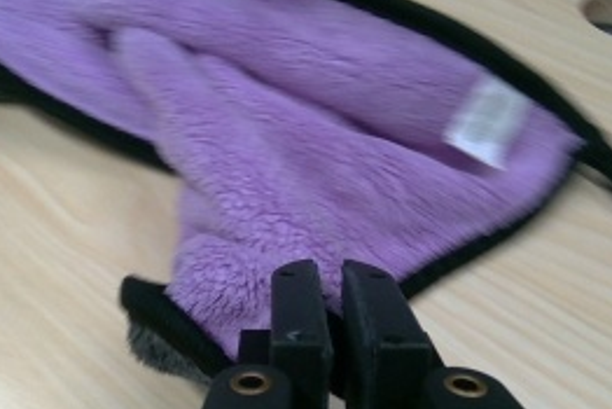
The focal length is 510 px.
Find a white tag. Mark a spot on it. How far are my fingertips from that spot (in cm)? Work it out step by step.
Where the fingertips would meet: at (316, 303), depth ~ 11.2 cm
White tag: at (484, 120), depth ~ 18.4 cm
Ahead = object depth - fingertip depth = 18.4 - 11.2 = 7.2 cm
Right of the fingertips ~ 6.7 cm
Down from the fingertips ~ -6.1 cm
Distance = sqrt(ahead**2 + right**2 + down**2) = sqrt(7.2**2 + 6.7**2 + (-6.1)**2) = 11.6 cm
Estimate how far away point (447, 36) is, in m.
0.203
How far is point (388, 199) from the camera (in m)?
0.168
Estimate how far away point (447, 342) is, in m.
0.163
